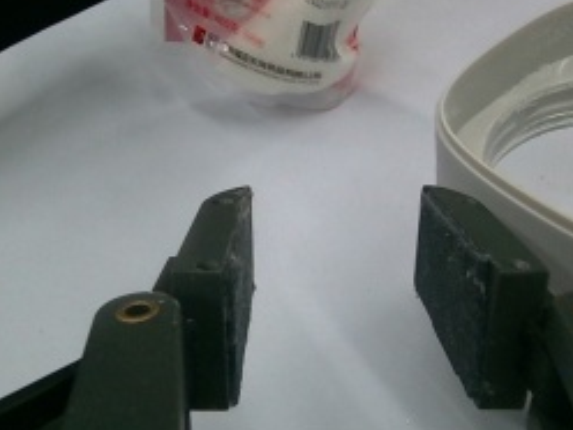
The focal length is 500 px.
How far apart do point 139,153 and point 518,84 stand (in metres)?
0.23

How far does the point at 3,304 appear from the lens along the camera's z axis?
0.850ft

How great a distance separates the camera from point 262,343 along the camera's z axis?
8.07 inches

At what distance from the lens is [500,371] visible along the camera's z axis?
0.07m

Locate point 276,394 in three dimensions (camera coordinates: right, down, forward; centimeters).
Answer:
(-0.4, 6.7, 19.0)

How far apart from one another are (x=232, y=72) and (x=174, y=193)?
7.2 cm

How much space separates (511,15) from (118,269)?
26.9cm

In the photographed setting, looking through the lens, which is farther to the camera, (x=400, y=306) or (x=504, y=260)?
(x=400, y=306)

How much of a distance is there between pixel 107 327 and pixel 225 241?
24 millimetres

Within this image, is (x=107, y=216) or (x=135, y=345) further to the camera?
(x=107, y=216)

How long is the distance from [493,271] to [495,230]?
0.041 feet

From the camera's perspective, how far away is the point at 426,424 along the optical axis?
0.554ft

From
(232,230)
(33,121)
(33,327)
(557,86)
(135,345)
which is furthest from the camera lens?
(33,121)

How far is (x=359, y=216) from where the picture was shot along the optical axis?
0.763 ft

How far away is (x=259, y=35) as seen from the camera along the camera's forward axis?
0.819 feet

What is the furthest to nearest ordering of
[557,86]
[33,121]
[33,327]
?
[33,121] → [33,327] → [557,86]

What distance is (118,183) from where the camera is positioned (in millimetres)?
293

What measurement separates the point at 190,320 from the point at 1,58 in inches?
17.95

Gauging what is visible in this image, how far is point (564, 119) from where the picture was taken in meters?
0.14

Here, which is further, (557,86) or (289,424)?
(289,424)

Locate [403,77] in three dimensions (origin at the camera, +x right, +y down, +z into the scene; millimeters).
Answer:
(68, -80, 288)

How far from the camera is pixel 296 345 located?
200 millimetres

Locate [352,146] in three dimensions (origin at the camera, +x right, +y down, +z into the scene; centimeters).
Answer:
(3.5, -3.6, 26.2)
